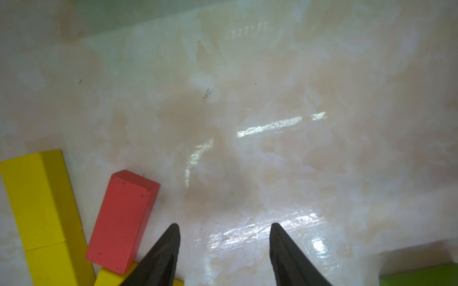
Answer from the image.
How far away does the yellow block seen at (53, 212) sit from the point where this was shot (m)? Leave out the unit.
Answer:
0.111
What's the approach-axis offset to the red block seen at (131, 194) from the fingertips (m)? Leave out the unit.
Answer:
0.020
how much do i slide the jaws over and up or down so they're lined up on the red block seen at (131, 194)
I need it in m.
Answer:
left 0.065; up 0.007
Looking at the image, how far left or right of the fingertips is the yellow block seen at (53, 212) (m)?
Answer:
left 0.121
